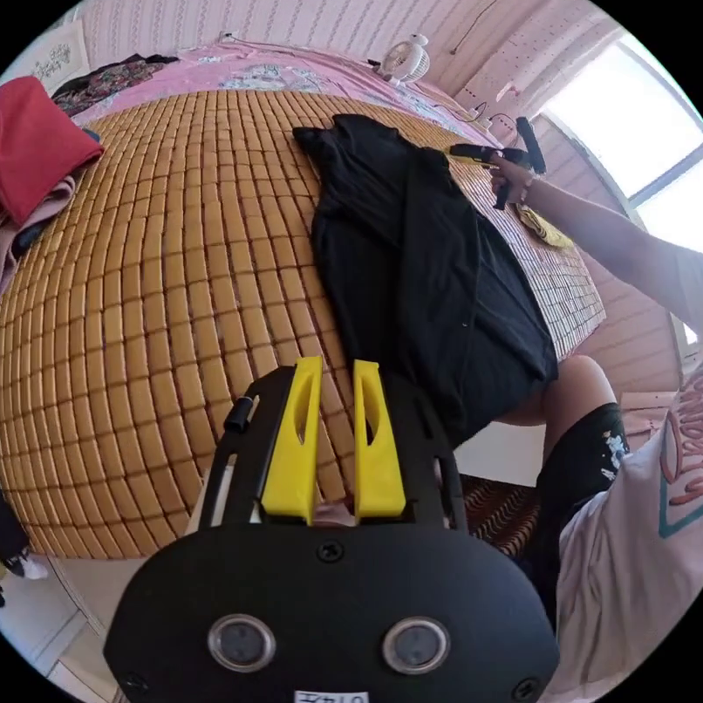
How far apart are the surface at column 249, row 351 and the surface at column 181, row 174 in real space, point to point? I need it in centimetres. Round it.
About 30 cm apart.

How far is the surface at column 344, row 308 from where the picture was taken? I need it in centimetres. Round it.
Close to 28 cm.

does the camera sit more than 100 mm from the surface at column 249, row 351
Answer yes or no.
Yes.

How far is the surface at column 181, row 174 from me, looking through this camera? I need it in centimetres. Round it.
Somewhere near 25 cm.

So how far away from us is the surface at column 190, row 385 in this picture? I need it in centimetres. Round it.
I'd estimate 20 cm.

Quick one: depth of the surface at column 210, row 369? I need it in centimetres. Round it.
Approximately 21 cm.

